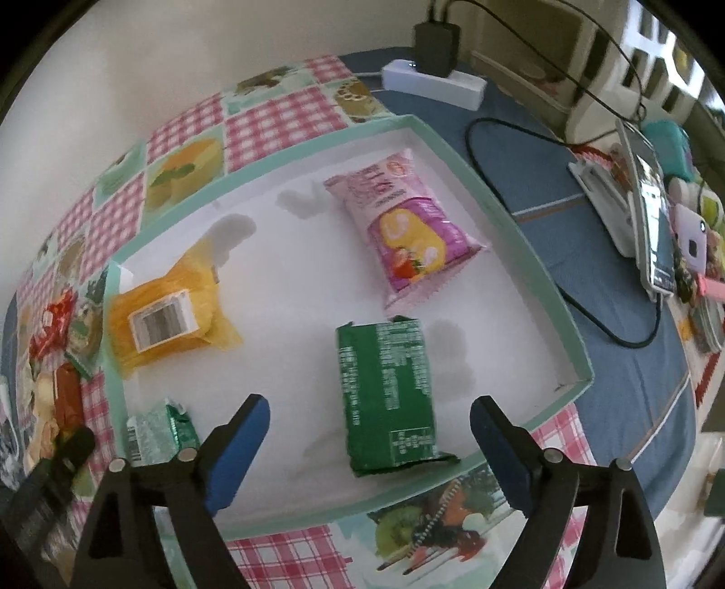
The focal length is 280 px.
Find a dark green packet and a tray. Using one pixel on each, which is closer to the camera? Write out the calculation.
Dark green packet: pixel (384, 360), depth ≈ 12.8 cm
Tray: pixel (499, 330), depth ≈ 15.5 cm
Compare the depths: 12.8 < 15.5
Answer: dark green packet
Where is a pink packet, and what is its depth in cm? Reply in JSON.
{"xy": [421, 250], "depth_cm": 13.7}
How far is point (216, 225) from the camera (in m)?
0.195
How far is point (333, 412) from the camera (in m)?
0.149
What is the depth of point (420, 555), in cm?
11.6
